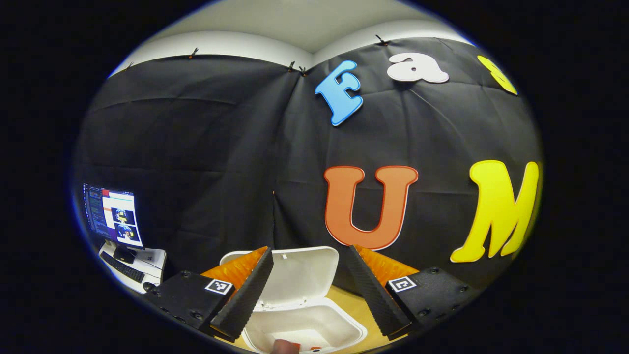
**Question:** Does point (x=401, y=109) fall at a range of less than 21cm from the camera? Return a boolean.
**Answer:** false

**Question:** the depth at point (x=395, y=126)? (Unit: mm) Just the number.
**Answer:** 421

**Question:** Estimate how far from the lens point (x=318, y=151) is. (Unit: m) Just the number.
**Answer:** 0.618

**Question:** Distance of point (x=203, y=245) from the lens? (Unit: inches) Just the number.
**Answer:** 23.3

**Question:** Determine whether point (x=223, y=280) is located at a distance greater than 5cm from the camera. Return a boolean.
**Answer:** true

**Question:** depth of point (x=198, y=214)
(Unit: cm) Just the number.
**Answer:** 58.8

